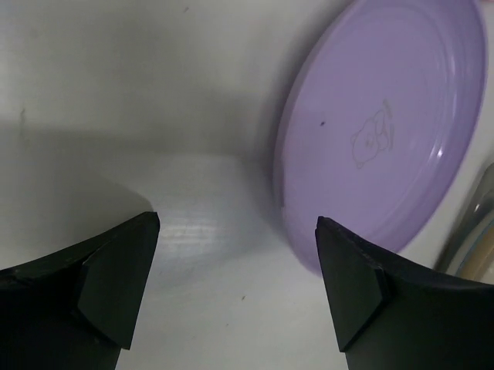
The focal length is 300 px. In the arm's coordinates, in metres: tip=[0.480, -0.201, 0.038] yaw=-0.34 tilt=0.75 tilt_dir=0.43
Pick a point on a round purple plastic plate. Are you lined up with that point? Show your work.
Round purple plastic plate: pixel (383, 107)
Where the gripper would land if it went straight down: (215, 206)
Gap right in the picture ~ 0.128 m
Gap up in the picture ~ 0.045 m
Picture right, in the arm's axes = (cos(yaw), sin(yaw)) = (cos(-0.34), sin(-0.34)) = (0.943, -0.333)
Picture up, in the arm's axes = (-sin(yaw), cos(yaw)) = (0.333, 0.943)
Move = gap right * picture right + gap up * picture up = 0.128 * (0.943, -0.333) + 0.045 * (0.333, 0.943) = (0.136, 0.000) m
New position = tip + move = (0.480, -0.201) + (0.136, 0.000) = (0.616, -0.201) m
Length of the move = sqrt(0.136**2 + 0.000**2) = 0.136 m
Lined up (within 0.02 m)? 0.136 >= 0.02, so no
